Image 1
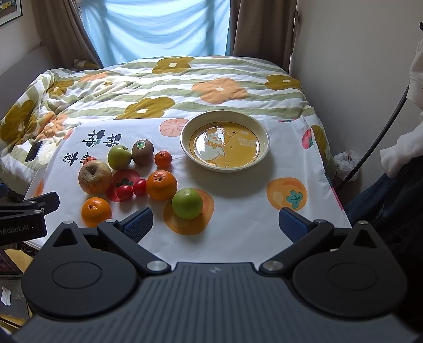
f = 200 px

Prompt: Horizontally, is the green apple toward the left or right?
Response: left

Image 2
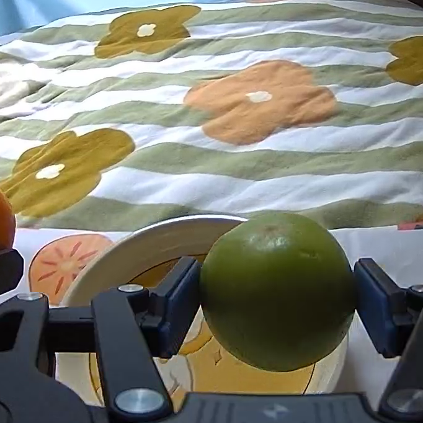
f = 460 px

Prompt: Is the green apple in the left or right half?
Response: right

